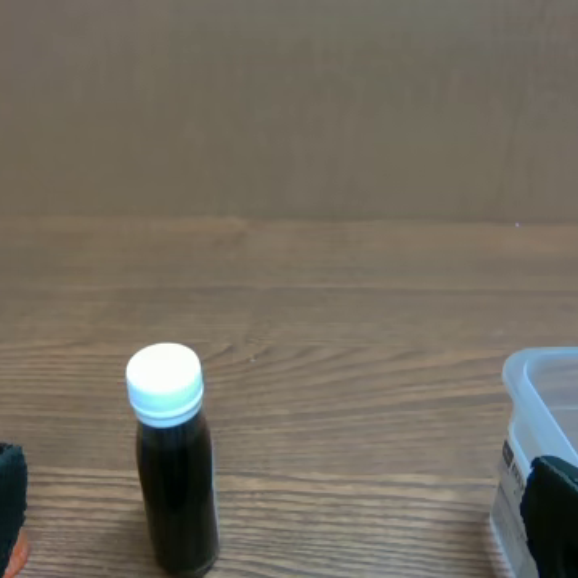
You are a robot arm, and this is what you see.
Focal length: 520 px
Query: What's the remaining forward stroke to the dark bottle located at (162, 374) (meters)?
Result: 0.097 meters
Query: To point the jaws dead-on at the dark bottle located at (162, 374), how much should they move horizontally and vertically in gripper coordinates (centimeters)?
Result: left 4.2 centimeters, down 4.7 centimeters
